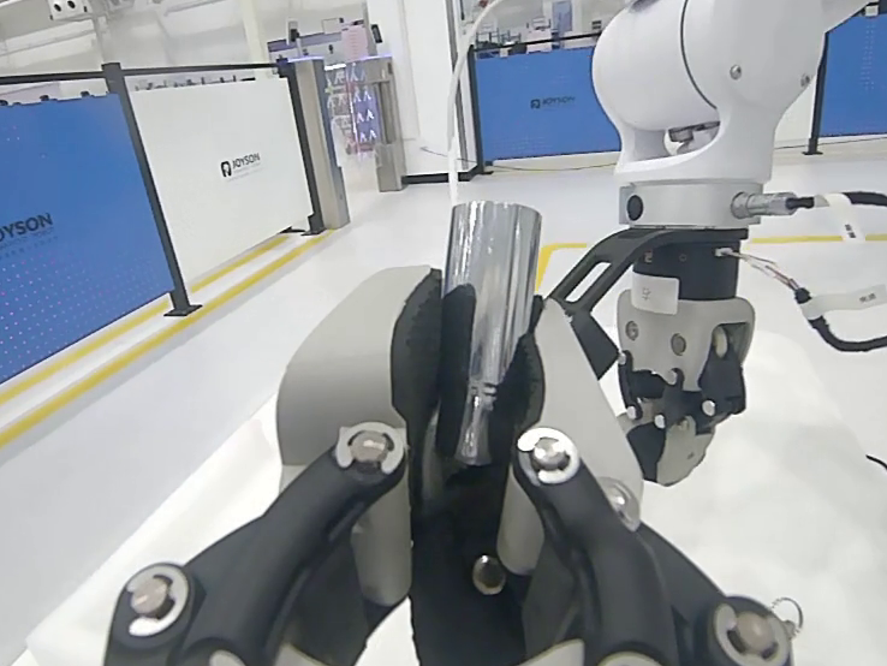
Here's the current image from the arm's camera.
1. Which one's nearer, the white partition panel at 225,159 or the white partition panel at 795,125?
the white partition panel at 225,159
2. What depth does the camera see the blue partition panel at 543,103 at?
515.3 cm
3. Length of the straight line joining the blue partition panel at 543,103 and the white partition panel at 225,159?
308.9 cm
